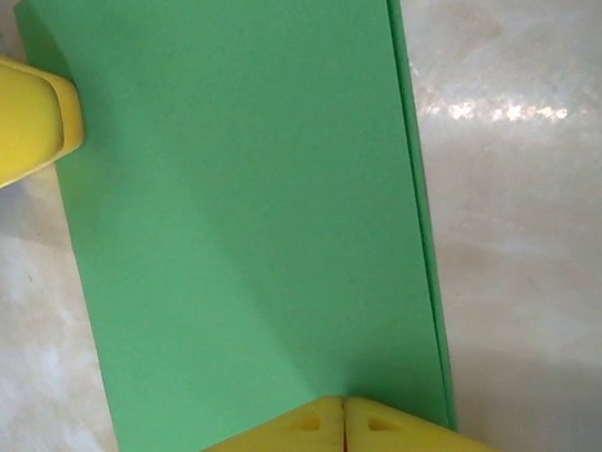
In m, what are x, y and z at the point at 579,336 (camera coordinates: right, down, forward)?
(0.037, 0.015, 0.065)

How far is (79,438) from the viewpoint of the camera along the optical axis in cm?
16.2

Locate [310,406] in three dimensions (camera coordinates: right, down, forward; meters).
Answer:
(0.002, 0.030, 0.085)

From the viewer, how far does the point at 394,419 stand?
3.12 inches

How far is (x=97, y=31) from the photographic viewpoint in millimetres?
111

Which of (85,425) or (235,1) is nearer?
(235,1)

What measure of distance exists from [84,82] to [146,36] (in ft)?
0.080

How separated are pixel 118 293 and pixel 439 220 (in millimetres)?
88

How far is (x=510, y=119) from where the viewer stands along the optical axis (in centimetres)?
6.4

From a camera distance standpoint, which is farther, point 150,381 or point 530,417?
point 150,381

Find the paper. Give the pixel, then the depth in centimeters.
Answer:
(237,202), 9.7 centimeters

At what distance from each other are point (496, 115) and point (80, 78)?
0.094 meters

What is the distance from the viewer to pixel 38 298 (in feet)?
0.512

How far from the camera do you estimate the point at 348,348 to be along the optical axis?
0.293 ft

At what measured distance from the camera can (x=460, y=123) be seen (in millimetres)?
69

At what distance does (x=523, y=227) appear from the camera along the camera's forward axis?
0.218 feet

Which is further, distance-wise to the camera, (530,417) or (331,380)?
(331,380)

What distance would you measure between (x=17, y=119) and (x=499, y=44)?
8.6 cm
